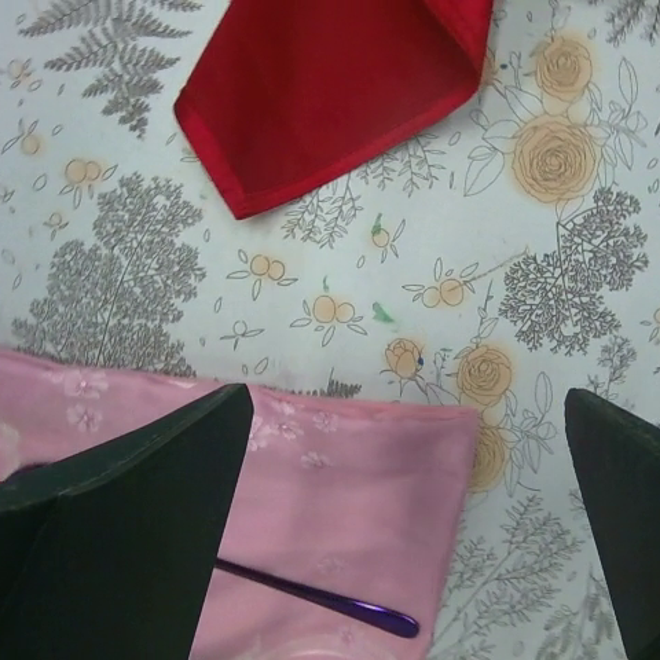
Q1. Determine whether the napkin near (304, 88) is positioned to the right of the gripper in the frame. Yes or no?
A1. no

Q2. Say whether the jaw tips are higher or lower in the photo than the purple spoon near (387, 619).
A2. higher

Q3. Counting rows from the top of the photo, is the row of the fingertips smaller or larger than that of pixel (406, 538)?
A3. smaller

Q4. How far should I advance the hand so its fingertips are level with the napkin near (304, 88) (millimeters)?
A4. ~156 mm

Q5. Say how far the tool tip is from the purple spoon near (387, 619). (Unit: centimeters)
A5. ~17.2 cm

